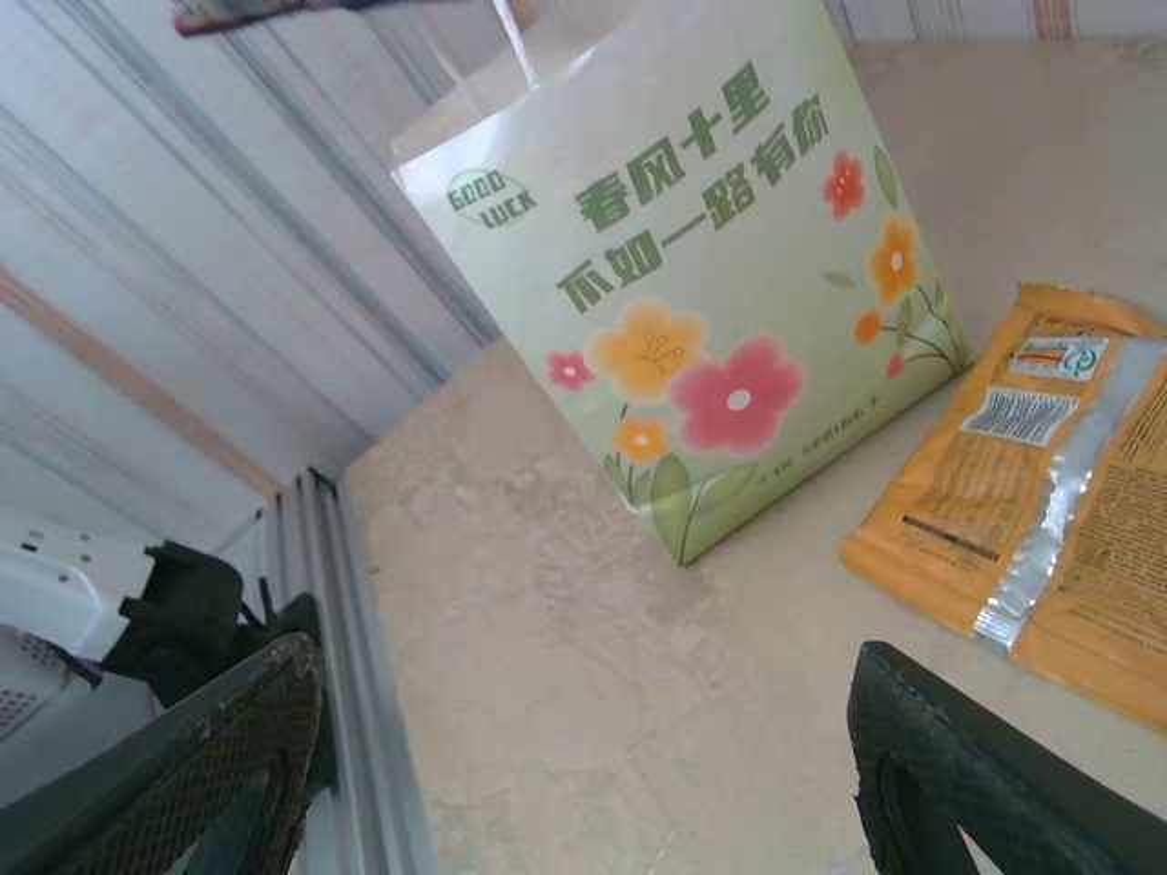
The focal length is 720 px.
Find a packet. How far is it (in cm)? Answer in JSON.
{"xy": [1018, 529], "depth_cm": 31.4}
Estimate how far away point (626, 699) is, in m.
0.389
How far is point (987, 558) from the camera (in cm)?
31.9
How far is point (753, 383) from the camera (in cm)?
34.4
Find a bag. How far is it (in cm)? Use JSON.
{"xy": [679, 219], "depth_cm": 28.5}
